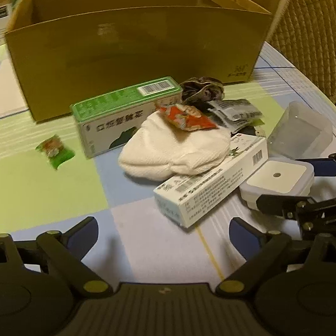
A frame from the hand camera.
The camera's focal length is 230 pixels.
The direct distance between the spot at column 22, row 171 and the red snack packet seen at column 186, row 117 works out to 0.184 m.
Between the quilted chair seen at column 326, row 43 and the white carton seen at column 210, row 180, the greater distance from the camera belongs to the quilted chair.
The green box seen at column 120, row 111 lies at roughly 0.215 m from the camera.
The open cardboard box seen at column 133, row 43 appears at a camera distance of 0.223 m.
